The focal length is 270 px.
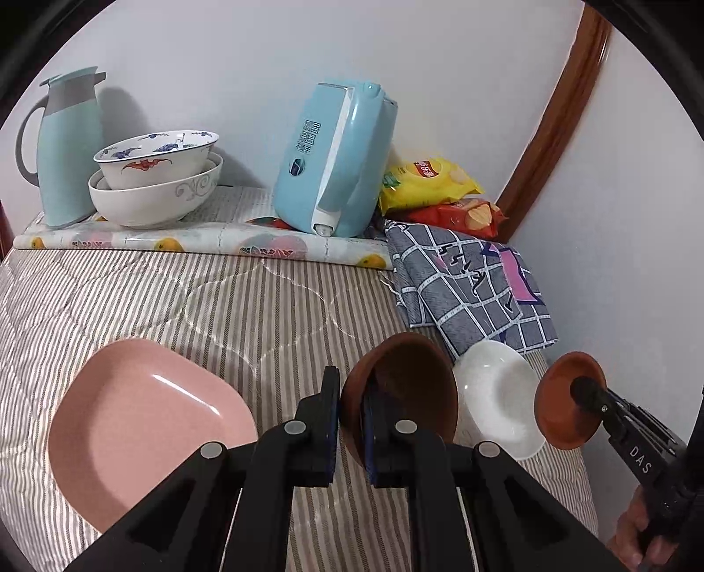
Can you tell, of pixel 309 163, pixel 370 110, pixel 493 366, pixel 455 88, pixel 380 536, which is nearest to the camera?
pixel 380 536

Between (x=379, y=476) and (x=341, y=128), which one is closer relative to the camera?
(x=379, y=476)

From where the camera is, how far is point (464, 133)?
40.8 cm

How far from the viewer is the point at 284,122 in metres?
0.347

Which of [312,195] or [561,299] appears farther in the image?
[561,299]

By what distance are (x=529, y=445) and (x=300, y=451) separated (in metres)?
0.235

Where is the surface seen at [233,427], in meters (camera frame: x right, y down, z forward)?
(-0.074, 0.079, 0.153)

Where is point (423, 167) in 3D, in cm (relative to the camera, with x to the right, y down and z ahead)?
(12.5, -23.1, 39.7)

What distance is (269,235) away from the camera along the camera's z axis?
288mm

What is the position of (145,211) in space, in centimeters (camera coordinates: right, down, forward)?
(-22.1, -10.3, 22.1)

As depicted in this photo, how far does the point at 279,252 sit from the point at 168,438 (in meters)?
0.221

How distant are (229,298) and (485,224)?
13.60 inches

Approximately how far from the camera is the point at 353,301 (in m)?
0.301

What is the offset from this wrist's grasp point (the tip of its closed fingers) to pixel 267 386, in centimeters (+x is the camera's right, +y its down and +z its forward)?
(-6.6, 3.1, 7.7)

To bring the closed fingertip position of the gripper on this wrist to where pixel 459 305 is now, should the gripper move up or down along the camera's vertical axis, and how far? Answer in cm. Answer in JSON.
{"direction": "up", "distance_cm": 3.5}

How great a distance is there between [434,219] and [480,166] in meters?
0.230

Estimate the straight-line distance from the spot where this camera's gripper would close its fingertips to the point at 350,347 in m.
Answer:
0.129

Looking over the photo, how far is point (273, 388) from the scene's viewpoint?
0.209 meters

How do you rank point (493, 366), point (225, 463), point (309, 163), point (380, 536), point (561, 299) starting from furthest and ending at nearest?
point (561, 299)
point (309, 163)
point (493, 366)
point (380, 536)
point (225, 463)

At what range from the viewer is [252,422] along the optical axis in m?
0.152

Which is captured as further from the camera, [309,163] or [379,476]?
[309,163]

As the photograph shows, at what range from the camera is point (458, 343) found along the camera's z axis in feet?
0.817

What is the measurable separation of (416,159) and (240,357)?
447mm

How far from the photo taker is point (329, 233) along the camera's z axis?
12.48 inches

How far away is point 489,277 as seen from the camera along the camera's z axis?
342 millimetres

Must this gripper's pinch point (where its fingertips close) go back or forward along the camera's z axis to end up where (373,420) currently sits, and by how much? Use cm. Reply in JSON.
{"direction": "back", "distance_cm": 4.8}

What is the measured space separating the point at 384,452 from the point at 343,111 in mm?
303
